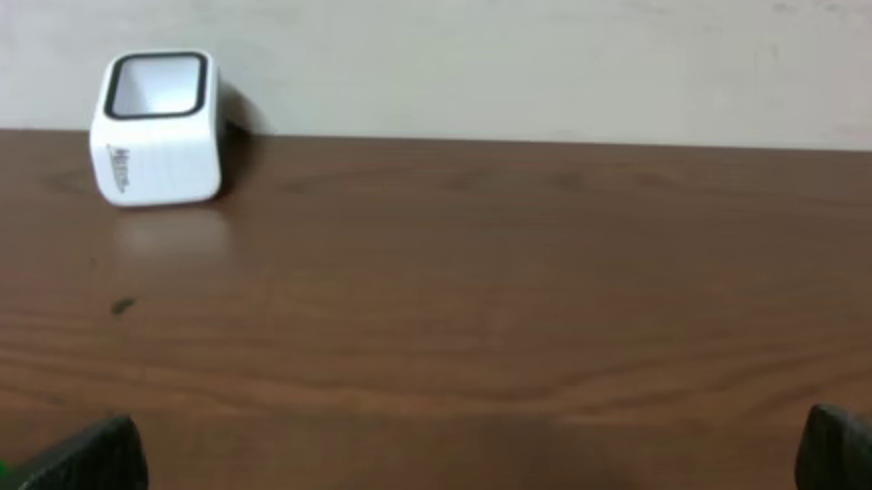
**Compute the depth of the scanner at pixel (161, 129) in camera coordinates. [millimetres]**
468 mm

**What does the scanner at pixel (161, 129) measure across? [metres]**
0.087 m

